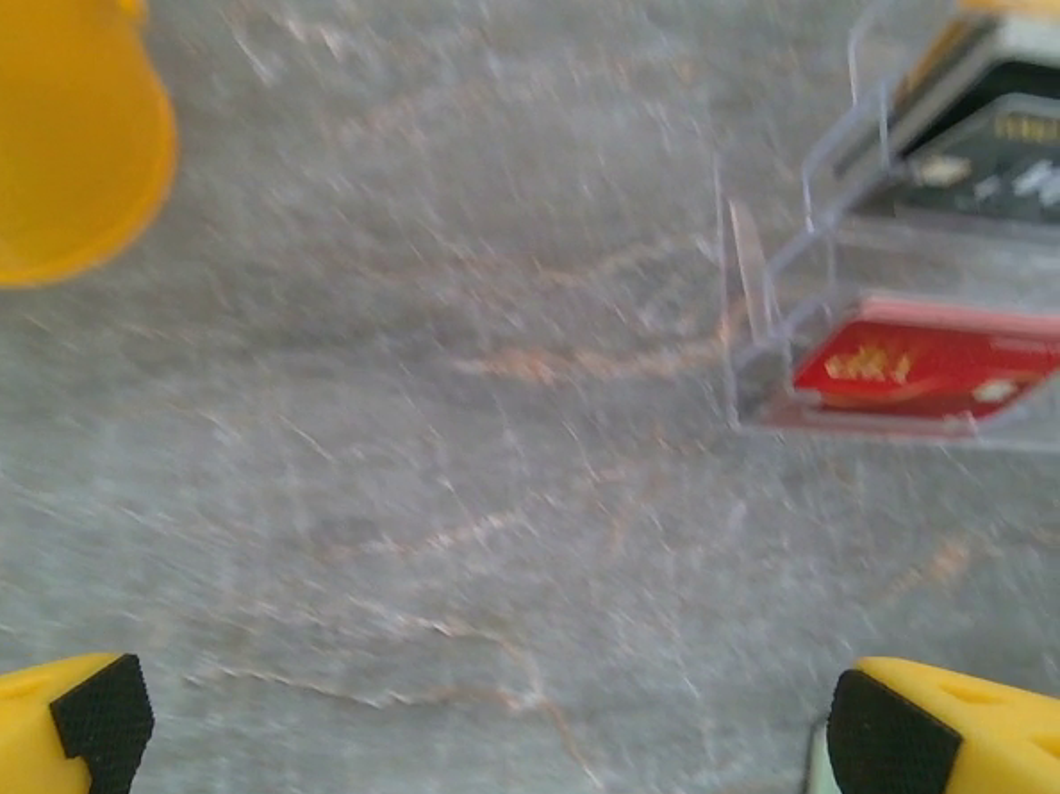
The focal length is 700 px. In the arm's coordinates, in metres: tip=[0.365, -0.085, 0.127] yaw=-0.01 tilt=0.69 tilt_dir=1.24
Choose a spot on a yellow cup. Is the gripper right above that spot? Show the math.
Yellow cup: at (25, 143)
Going straight down, the gripper lands at: (397, 626)
Error right in the image ~ -0.088 m
Error up in the image ~ 0.107 m
Image right, in the arm's axes = (cos(yaw), sin(yaw)) = (cos(-0.01), sin(-0.01)) = (1.000, -0.010)
Image up, in the arm's axes = (-sin(yaw), cos(yaw)) = (0.010, 1.000)
Move = error right * image right + error up * image up = -0.088 * (1.000, -0.010) + 0.107 * (0.010, 1.000) = (-0.087, 0.108) m
Target = tip + move = (0.365, -0.085) + (-0.087, 0.108) = (0.278, 0.023) m
Length of the move = sqrt((-0.087)**2 + 0.108**2) = 0.139 m
Lined up (within 0.02 m)? 0.139 >= 0.02, so no
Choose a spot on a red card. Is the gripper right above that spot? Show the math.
Red card: at (927, 359)
Going straight down, the gripper lands at: (397, 626)
Error right in the image ~ 0.153 m
Error up in the image ~ 0.076 m
Image right, in the arm's axes = (cos(yaw), sin(yaw)) = (cos(-0.01), sin(-0.01)) = (1.000, -0.010)
Image up, in the arm's axes = (-sin(yaw), cos(yaw)) = (0.010, 1.000)
Move = error right * image right + error up * image up = 0.153 * (1.000, -0.010) + 0.076 * (0.010, 1.000) = (0.154, 0.074) m
Target = tip + move = (0.365, -0.085) + (0.154, 0.074) = (0.519, -0.011) m
Length of the move = sqrt(0.154**2 + 0.074**2) = 0.171 m
Lined up (within 0.02 m)? 0.171 >= 0.02, so no
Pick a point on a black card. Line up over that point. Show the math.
Black card: at (1007, 143)
Going straight down, the gripper lands at: (397, 626)
Error right in the image ~ 0.136 m
Error up in the image ~ 0.115 m
Image right, in the arm's axes = (cos(yaw), sin(yaw)) = (cos(-0.01), sin(-0.01)) = (1.000, -0.010)
Image up, in the arm's axes = (-sin(yaw), cos(yaw)) = (0.010, 1.000)
Move = error right * image right + error up * image up = 0.136 * (1.000, -0.010) + 0.115 * (0.010, 1.000) = (0.137, 0.114) m
Target = tip + move = (0.365, -0.085) + (0.137, 0.114) = (0.502, 0.029) m
Length of the move = sqrt(0.137**2 + 0.114**2) = 0.178 m
Lined up before moving (within 0.02 m)? 0.178 >= 0.02, so no
